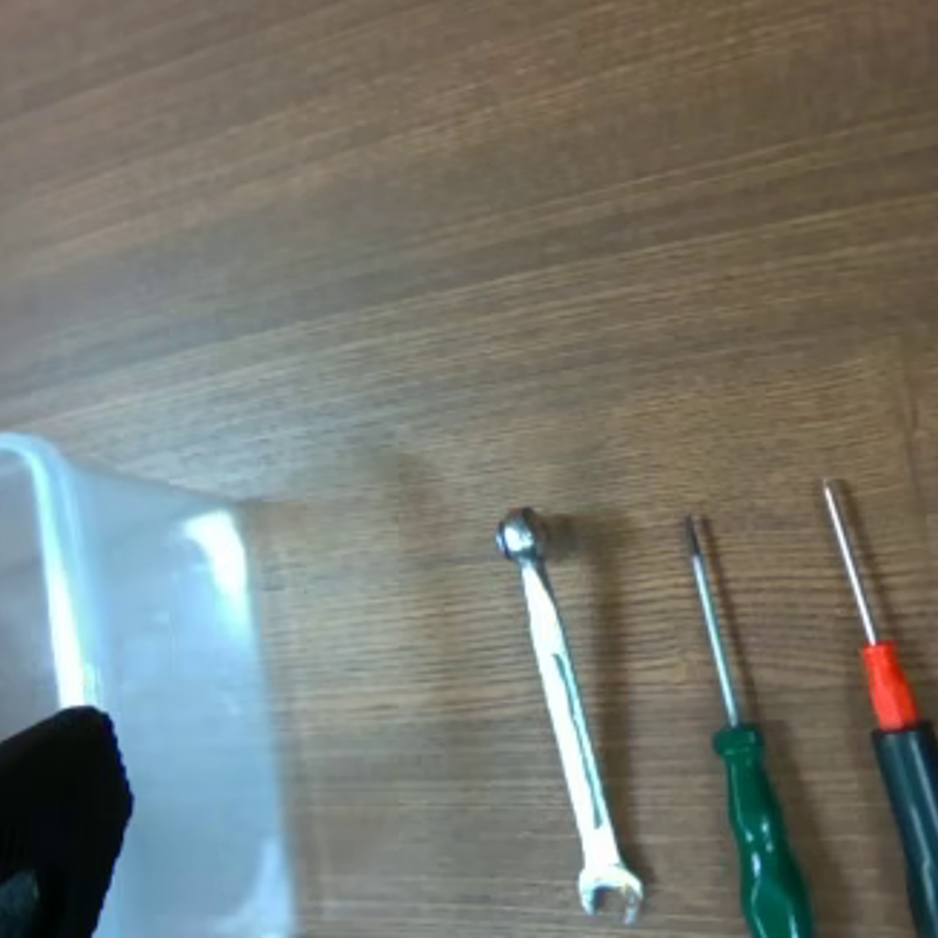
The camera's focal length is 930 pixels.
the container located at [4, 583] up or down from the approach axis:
down
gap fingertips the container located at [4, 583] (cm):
35.8
